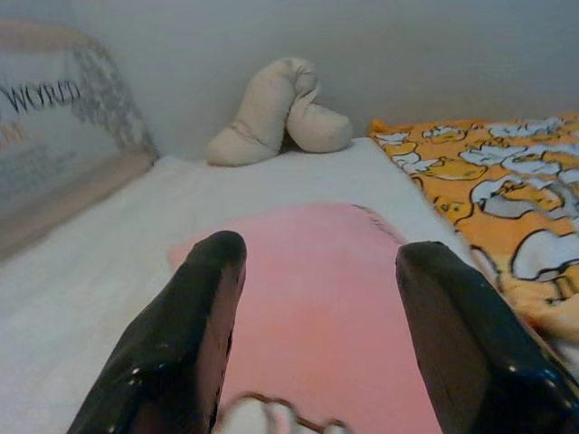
In camera coordinates, point (365, 229) has a depth of 328 mm.
Subtracting the depth of point (233, 186) from that of point (98, 72) gives 191 mm.
Taking depth into account, point (304, 109) and point (200, 169) are 360 mm apart.
Comparing how far point (200, 169) and point (45, 371) are from the camera, the nearer is point (45, 371).
The distance between the lens and point (390, 165) is 913 mm.
The distance between the camera and point (304, 109) comes out to 1106 mm.
